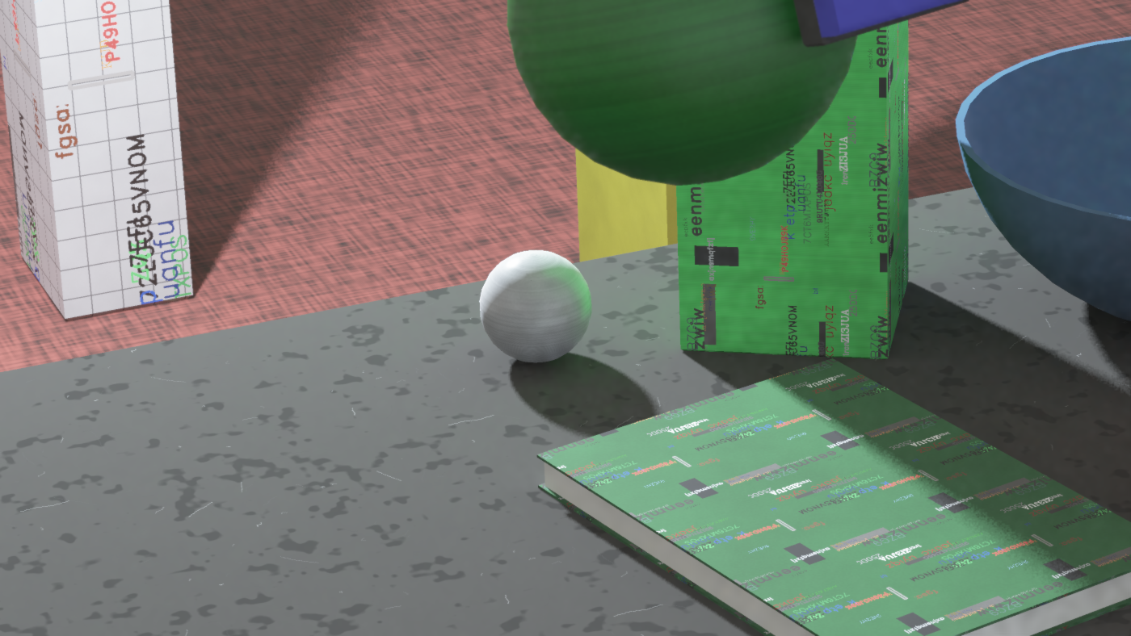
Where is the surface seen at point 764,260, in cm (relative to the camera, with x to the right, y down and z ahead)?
(7.0, -2.0, 139.9)

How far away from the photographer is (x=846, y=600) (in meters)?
1.220

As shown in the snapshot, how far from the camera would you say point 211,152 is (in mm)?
3509

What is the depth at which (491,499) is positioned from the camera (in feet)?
4.328

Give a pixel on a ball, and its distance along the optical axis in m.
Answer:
[536,306], 1.392 m

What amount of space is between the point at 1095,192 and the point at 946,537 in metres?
0.277

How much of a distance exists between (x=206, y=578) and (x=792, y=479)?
193 millimetres

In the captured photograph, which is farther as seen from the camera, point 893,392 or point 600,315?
point 600,315

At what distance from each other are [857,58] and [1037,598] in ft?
0.758

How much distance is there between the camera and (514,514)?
130.8 cm

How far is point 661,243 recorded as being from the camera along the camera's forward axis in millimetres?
2910

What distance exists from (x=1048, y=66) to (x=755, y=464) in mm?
264

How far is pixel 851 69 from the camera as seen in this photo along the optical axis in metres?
1.364

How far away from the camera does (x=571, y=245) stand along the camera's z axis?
3.289 m

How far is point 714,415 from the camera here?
1.343 metres

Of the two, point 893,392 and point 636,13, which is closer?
point 636,13

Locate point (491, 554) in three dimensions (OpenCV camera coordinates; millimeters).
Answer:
(-24, 76, 1283)

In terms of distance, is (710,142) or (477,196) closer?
(710,142)
